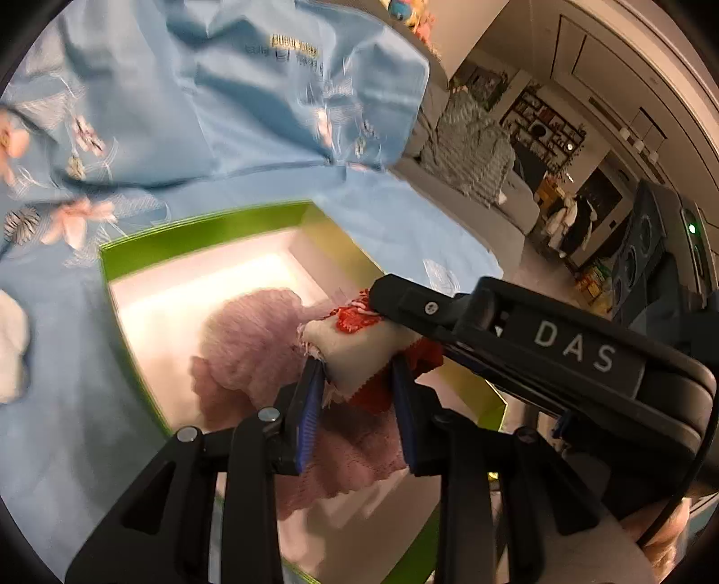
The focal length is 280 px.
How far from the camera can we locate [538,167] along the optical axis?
7.582 ft

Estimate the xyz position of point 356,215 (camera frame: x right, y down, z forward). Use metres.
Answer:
(-0.006, -0.127, 0.430)

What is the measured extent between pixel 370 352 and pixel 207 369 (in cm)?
11.7

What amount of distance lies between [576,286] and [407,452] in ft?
14.599

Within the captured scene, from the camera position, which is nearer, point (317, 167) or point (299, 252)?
point (299, 252)

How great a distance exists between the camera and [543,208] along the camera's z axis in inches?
104.67

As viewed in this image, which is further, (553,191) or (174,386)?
(553,191)

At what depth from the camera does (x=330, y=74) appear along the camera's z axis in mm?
361

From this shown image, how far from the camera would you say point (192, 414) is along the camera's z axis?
0.142 m

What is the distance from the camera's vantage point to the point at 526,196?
107.1 centimetres

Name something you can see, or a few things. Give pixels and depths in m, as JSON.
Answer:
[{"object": "pink knitted cloth", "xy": [252, 342], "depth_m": 0.167}, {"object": "open green box", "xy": [202, 234], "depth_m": 0.179}]

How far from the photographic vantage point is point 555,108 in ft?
8.666

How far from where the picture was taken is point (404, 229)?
1.485 ft

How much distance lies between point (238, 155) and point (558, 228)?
343.7 centimetres

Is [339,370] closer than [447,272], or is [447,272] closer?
[339,370]

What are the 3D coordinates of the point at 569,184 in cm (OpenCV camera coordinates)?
(320.0, -169.1, 307.0)

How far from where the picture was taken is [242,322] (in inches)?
6.76

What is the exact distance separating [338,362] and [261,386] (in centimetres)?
6.5
